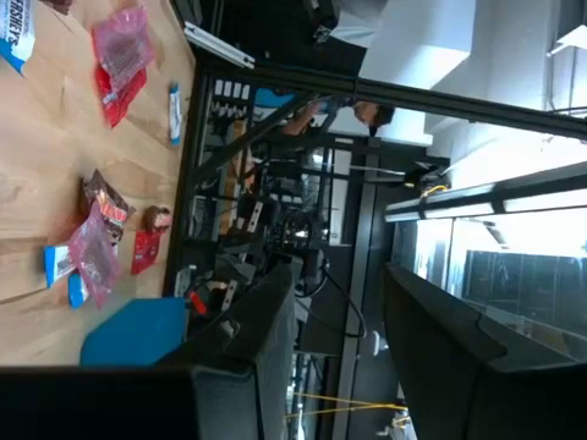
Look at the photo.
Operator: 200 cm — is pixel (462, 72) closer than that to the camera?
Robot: No.
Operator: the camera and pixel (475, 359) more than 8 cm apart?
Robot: No.
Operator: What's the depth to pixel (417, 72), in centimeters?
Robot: It's roughly 261.2 cm from the lens.
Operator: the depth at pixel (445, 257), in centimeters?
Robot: The depth is 324.0 cm.
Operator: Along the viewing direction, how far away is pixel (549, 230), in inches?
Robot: 82.8 in, roughly.
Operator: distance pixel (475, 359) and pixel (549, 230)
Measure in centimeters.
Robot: Around 246.3 cm, point to point.
